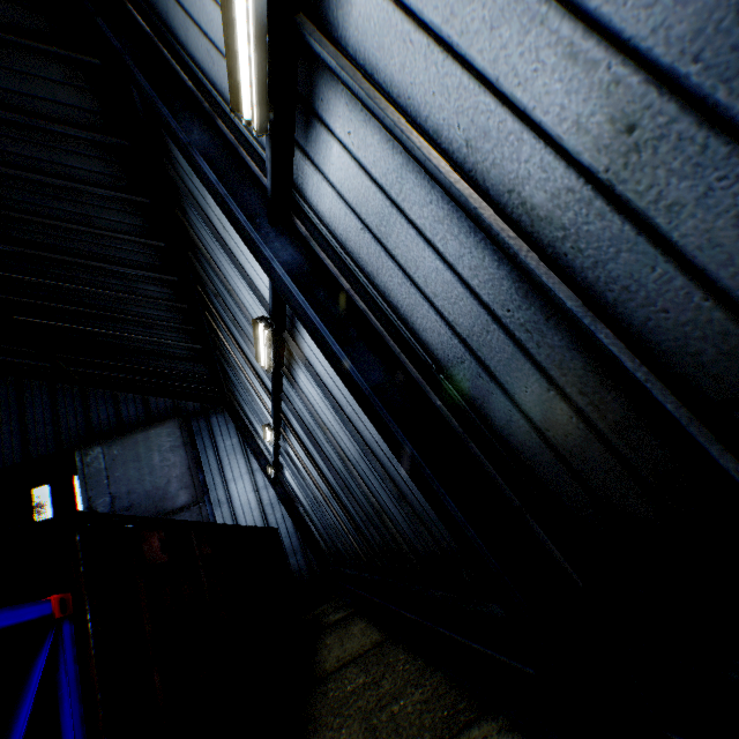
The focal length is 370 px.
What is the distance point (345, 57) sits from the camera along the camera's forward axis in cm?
255

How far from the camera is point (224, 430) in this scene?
19.2 metres

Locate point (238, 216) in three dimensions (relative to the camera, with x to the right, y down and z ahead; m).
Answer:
(-1.44, -1.68, 4.06)

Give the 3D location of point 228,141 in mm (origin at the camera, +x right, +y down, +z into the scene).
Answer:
(-1756, -2830, 4586)

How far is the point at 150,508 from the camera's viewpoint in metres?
16.5

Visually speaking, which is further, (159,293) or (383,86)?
(159,293)

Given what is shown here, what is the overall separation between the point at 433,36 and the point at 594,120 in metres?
1.03

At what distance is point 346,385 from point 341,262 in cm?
130

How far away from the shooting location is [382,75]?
2.38m

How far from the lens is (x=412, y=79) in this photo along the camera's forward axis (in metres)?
2.22

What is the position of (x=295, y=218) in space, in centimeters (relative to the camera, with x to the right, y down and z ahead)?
(-85, -172, 423)

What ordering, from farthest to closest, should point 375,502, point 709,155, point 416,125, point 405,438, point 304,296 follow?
point 375,502 > point 304,296 > point 405,438 > point 416,125 > point 709,155

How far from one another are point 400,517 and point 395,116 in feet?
18.8

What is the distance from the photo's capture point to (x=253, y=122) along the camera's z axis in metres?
3.13

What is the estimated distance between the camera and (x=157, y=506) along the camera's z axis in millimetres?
16609

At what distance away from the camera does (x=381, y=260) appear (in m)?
3.31

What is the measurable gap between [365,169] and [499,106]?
1.27 metres

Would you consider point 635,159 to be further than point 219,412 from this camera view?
No

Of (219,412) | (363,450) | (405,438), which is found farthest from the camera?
(219,412)

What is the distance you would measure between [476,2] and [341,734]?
8.17 metres

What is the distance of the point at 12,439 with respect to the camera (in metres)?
16.9

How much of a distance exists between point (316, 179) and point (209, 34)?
2.10 meters

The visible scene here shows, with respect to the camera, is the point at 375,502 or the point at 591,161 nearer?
the point at 591,161
